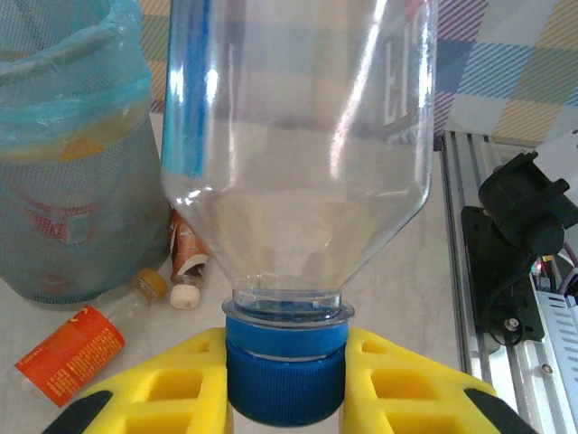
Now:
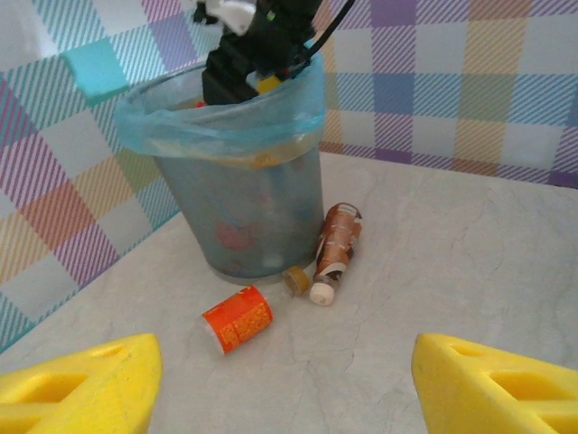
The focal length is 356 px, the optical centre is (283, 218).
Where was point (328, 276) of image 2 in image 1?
[188, 274]
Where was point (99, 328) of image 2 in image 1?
out of view
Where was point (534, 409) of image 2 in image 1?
on the gripper
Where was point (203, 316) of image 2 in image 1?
[17, 367]
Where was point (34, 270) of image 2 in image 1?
out of view
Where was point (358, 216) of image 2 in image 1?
hidden
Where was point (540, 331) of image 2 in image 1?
[404, 296]
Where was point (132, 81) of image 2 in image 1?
out of view
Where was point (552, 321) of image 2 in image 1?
[412, 284]
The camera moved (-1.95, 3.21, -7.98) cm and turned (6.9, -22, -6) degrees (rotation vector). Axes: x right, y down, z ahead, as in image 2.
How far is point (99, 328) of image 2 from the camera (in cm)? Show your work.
Same point in image 1: out of view, so can't triangulate
Estimated depth ≈ 53.8 cm
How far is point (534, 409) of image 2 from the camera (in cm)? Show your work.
Same point in image 1: it moves with the camera, so can't triangulate
Estimated depth ≈ 5.7 cm
